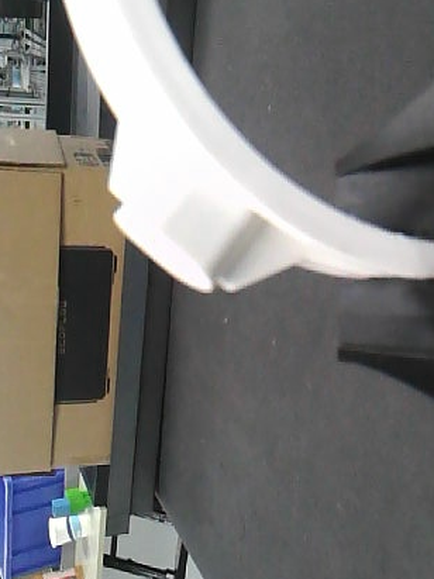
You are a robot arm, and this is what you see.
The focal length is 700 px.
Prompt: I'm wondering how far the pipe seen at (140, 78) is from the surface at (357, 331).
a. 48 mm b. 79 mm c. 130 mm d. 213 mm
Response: a.

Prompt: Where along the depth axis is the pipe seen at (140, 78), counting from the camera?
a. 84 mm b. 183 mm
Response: a.

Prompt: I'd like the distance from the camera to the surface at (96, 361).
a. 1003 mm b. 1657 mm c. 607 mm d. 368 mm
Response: a.

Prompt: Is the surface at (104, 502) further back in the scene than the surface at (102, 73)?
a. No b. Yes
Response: b.

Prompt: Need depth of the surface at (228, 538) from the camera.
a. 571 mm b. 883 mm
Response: b.

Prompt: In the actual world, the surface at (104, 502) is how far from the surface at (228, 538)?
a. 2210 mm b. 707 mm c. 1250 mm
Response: b.

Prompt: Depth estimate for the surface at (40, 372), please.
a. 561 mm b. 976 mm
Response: b.

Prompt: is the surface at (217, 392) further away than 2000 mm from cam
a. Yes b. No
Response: b.

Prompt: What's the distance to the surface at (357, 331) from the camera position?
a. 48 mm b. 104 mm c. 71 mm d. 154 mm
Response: b.

